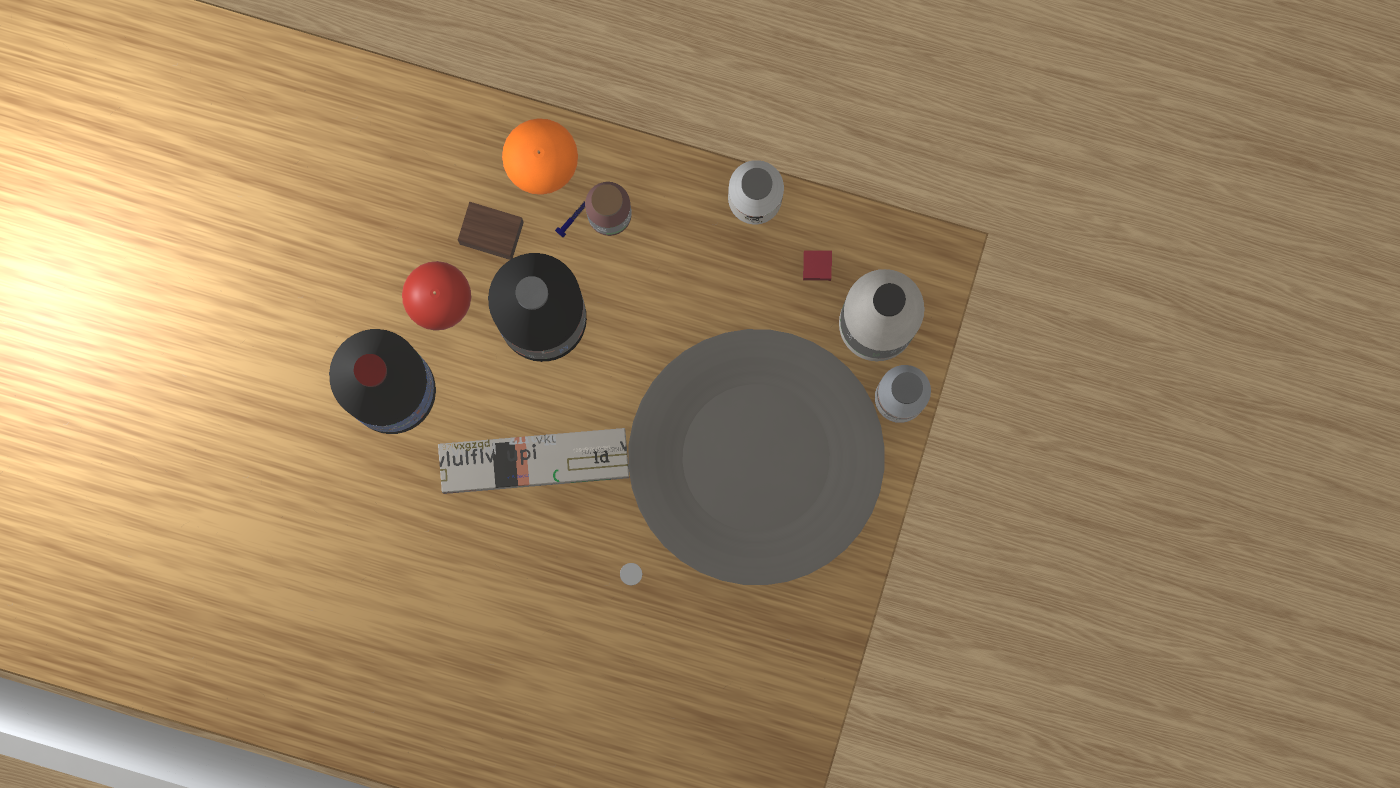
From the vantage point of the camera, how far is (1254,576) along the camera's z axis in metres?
5.458

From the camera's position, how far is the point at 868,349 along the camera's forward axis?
4.467m

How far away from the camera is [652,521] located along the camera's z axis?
179.98 inches

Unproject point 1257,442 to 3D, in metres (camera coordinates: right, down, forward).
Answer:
(0.660, 0.057, 5.467)

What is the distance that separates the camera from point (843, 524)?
180.16 inches

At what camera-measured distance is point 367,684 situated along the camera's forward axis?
4.583m

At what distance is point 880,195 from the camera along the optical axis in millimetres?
5484

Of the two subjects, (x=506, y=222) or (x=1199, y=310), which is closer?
(x=506, y=222)

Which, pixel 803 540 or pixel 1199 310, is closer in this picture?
pixel 803 540

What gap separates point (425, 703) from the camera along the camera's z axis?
4.582 metres

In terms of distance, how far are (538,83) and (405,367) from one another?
1202mm

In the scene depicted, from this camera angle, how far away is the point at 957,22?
5497 millimetres

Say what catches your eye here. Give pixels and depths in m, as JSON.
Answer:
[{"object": "bottle", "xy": [382, 381], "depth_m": 4.301}]

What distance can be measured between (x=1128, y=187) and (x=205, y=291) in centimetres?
134.0

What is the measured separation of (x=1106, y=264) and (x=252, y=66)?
1.278 meters

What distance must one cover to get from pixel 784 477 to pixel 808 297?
0.181 meters

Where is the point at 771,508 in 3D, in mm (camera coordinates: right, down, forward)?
(71, 114, 4590)
